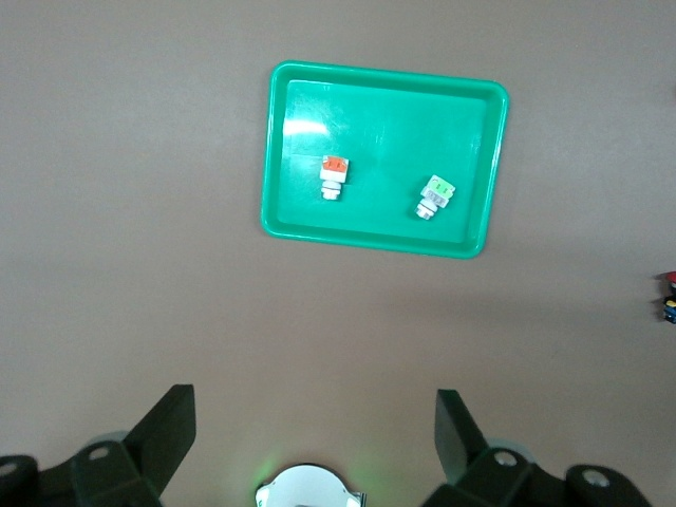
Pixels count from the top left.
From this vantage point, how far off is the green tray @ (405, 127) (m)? 0.604
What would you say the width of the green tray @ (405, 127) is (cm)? 33.2
